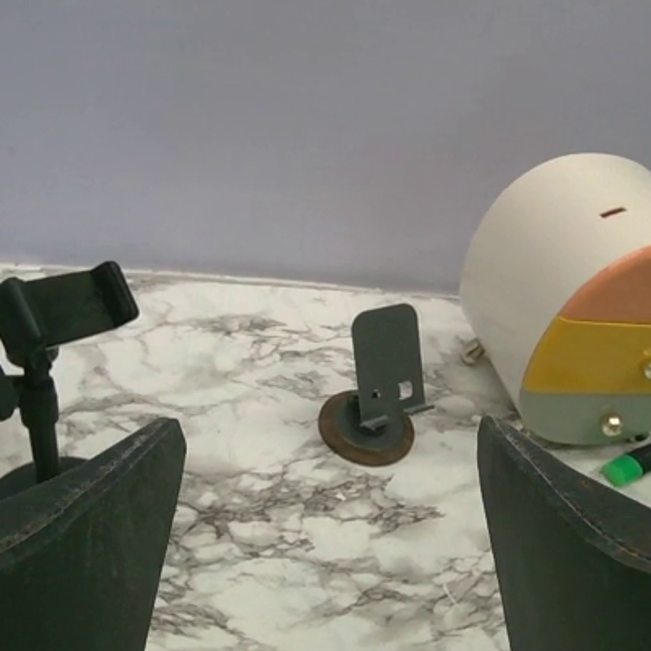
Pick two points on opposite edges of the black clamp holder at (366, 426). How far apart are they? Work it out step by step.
True span ≈ 15.0 cm
Edge pixels: (355, 461), (412, 307)
Apparent span = √((412 − 355)² + (461 − 307)²) = 164 px
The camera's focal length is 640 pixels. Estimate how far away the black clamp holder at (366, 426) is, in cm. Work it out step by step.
Depth = focal length × true span / apparent span = 640 × 15.0 / 164 = 58.5 cm
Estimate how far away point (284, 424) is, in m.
0.599
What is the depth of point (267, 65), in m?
0.612
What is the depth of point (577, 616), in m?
0.083
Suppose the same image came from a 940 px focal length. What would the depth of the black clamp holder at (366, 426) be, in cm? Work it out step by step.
Depth = focal length × true span / apparent span = 940 × 15.0 / 164 = 86.0 cm
